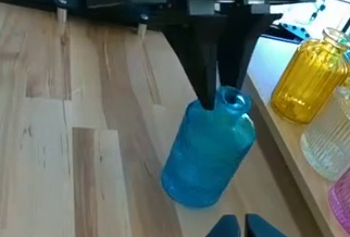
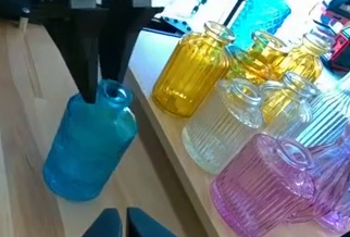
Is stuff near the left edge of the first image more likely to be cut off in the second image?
yes
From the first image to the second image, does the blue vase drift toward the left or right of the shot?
left
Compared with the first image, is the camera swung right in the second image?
yes
